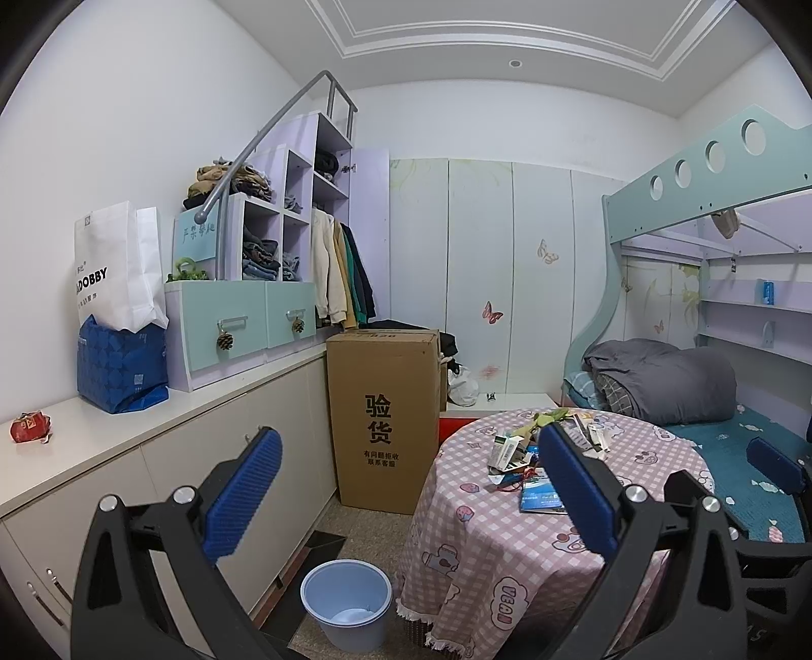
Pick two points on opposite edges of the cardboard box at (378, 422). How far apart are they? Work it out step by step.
Actual span ≈ 45.5 cm
Endpoints: (331, 423), (438, 421)
Span in pixels = √((438 - 331)² + (423 - 421)²) = 107 px
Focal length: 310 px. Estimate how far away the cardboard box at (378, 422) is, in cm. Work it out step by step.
Depth = focal length × actual span / span in pixels = 310 × 45.5 / 107 = 131.8 cm
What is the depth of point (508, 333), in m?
1.817
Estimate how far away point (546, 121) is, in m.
1.586
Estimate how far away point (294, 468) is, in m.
1.006
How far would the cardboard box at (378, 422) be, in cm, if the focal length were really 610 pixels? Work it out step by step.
Depth = focal length × actual span / span in pixels = 610 × 45.5 / 107 = 259.4 cm
